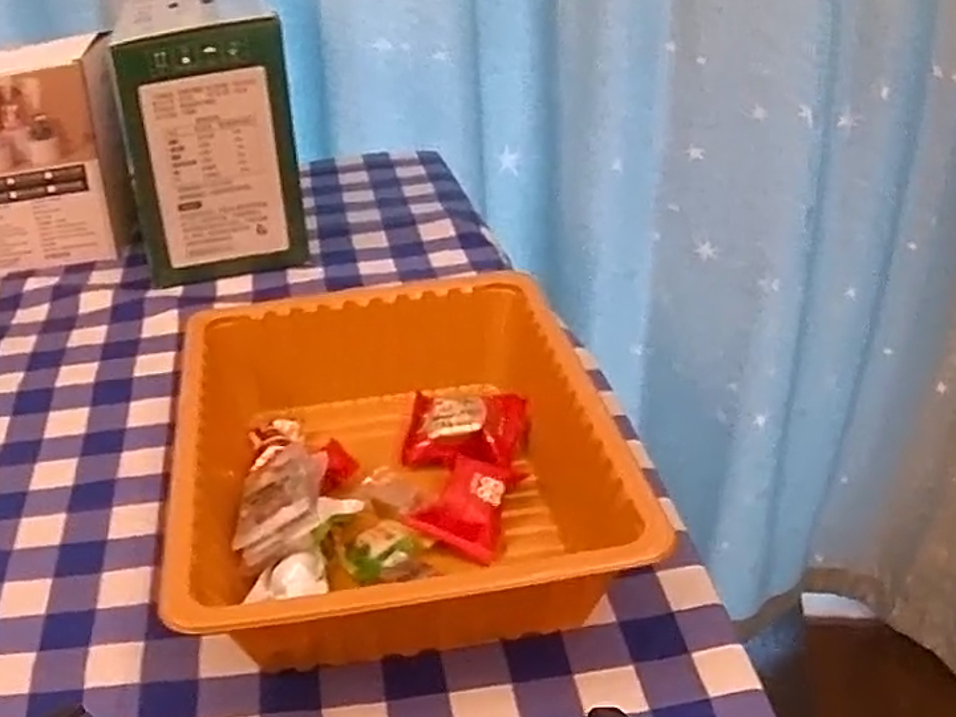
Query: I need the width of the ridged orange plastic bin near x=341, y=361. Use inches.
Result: The ridged orange plastic bin near x=341, y=361 measures 8.4 inches across.
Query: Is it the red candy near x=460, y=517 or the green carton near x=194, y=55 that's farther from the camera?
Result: Between the red candy near x=460, y=517 and the green carton near x=194, y=55, the more distant from the lens is the green carton.
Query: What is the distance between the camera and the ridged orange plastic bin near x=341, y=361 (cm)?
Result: Measured from the camera, the ridged orange plastic bin near x=341, y=361 is 60.2 centimeters away.
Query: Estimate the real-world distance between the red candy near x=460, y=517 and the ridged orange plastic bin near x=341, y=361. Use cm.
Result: distance from the red candy near x=460, y=517 to the ridged orange plastic bin near x=341, y=361 is roughly 15.5 centimeters
